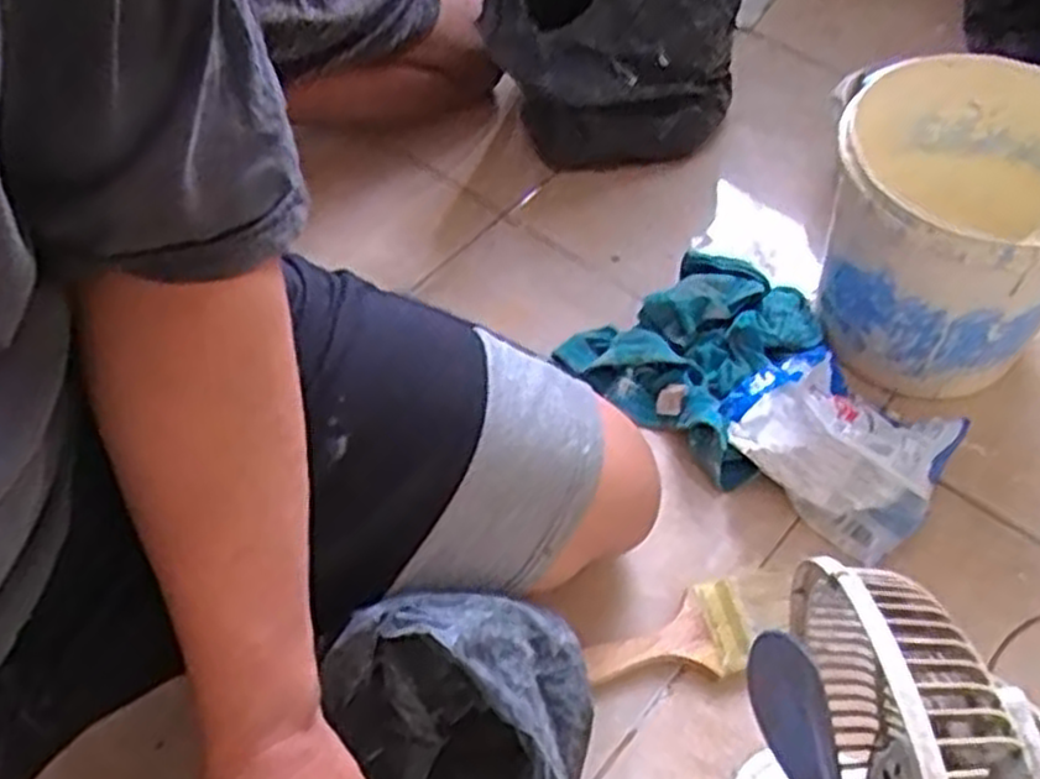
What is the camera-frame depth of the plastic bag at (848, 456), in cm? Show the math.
Opposite edges: (731, 423), (924, 519)
Real size parallel to the image plane: about 15.9 cm
Size in the image = sqrt((924 - 731)^2 + (519 - 423)^2) = 216 px
Focal length: about 920 px
Depth = focal length * real size / size in the image = 920 * 15.9 / 216 = 67.7 cm
